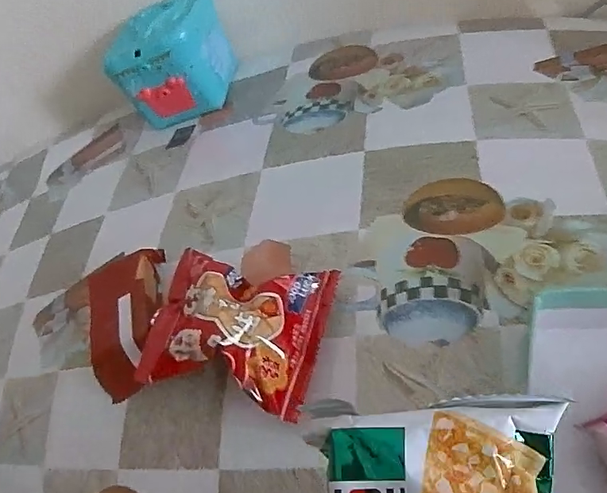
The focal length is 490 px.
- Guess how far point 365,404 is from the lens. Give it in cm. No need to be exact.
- Looking through the camera, point 365,404 is about 21cm away.
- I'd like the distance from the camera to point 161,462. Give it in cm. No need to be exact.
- Measured from the camera, point 161,462 is 23cm away.
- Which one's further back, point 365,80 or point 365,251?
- For point 365,80 versus point 365,251, the deeper object is point 365,80.
